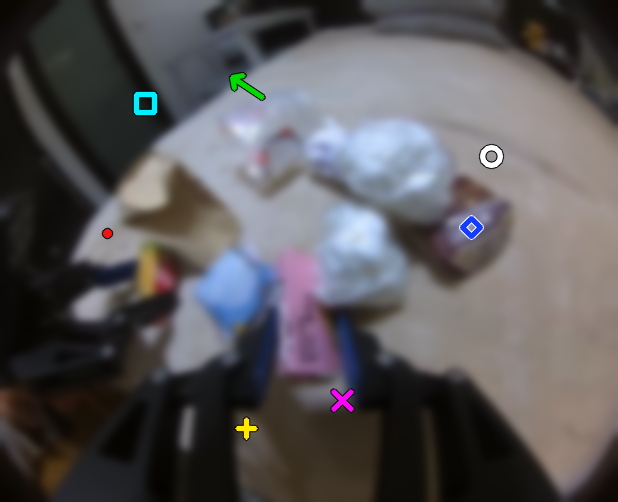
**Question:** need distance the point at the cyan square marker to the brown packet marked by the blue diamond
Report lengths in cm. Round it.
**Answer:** 178

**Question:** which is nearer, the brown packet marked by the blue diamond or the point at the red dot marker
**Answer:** brown packet marked by the blue diamond

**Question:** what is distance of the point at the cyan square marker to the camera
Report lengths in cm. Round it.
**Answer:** 104

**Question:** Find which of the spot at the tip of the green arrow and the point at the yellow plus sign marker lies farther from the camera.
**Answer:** spot at the tip of the green arrow

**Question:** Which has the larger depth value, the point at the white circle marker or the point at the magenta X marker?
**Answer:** point at the white circle marker

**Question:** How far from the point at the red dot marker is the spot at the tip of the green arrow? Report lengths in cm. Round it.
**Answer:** 129

